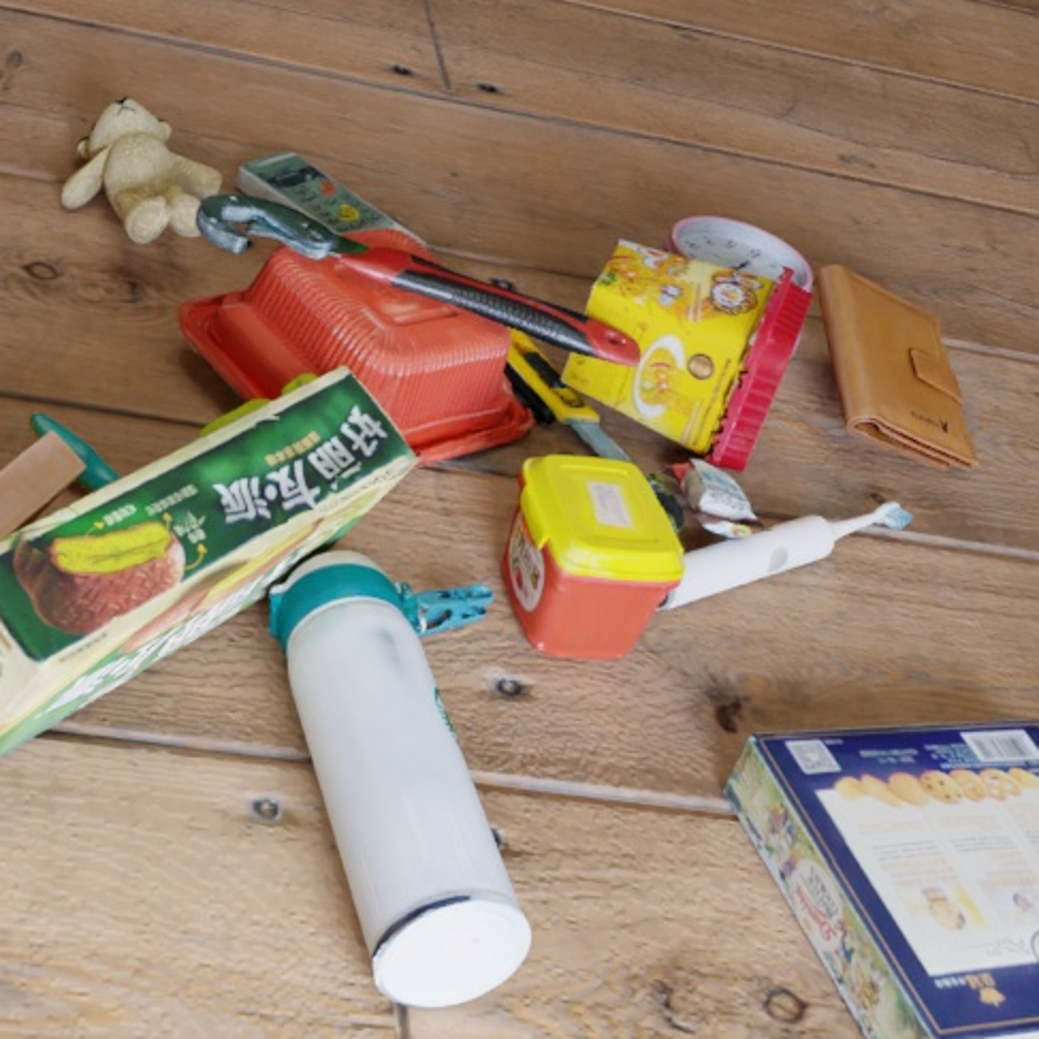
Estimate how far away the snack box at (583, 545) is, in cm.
102.2
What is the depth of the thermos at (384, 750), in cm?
87.7
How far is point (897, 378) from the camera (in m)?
1.275
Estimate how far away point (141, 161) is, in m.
1.212
